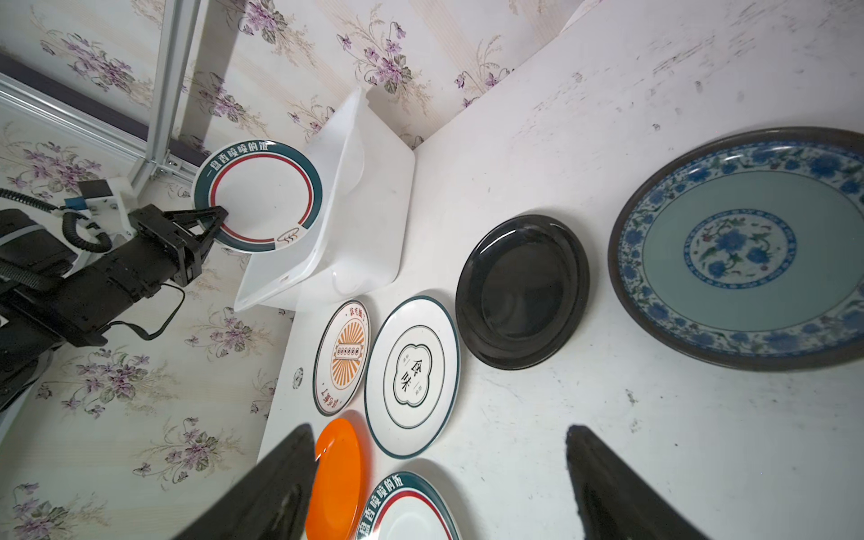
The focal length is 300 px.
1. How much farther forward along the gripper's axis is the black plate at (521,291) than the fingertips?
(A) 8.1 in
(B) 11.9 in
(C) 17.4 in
(A) 8.1 in
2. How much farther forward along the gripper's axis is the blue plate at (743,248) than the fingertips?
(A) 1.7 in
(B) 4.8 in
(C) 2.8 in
(B) 4.8 in
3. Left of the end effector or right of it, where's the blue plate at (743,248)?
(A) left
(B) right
(B) right
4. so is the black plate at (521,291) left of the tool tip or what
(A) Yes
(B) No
(B) No
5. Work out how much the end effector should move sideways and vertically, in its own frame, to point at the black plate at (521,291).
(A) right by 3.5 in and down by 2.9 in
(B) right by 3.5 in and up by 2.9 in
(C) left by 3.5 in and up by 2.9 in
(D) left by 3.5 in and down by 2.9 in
(A) right by 3.5 in and down by 2.9 in
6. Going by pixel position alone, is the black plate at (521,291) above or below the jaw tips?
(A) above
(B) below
(A) above
